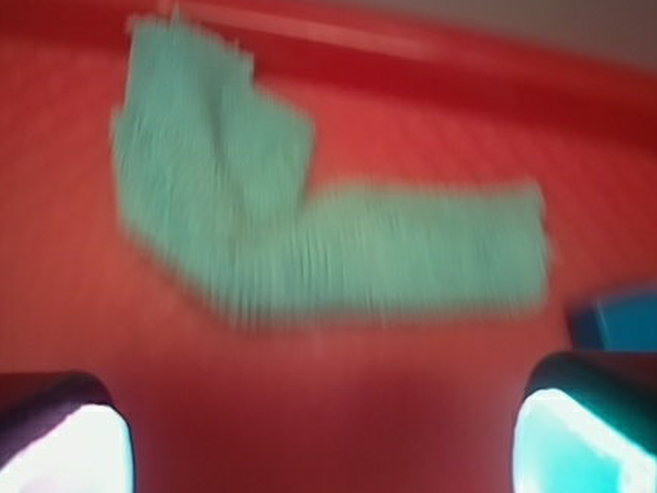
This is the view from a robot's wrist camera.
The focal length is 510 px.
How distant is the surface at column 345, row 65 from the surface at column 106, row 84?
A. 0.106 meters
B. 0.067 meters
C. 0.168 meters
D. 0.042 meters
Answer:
B. 0.067 meters
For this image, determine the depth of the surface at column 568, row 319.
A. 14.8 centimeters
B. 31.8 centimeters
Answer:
A. 14.8 centimeters
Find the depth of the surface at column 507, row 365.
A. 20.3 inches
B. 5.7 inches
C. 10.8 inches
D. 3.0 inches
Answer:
B. 5.7 inches
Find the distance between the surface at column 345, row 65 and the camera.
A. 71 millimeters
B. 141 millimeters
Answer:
B. 141 millimeters
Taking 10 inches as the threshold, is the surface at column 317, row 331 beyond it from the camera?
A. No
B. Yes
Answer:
A. No
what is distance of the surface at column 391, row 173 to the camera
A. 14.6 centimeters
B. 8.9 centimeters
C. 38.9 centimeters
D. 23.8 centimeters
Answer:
A. 14.6 centimeters
